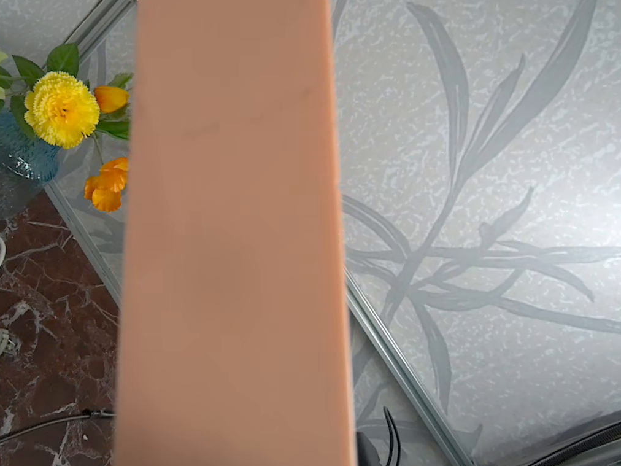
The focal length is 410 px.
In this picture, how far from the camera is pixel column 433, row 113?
0.70 metres, roughly.
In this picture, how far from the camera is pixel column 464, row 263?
0.74 metres, roughly.
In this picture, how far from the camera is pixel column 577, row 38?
0.65 metres, roughly.
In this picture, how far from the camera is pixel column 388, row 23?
0.67 metres, roughly.
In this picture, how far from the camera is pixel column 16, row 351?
0.52 metres, roughly.
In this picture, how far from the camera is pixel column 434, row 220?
0.73 metres, roughly.
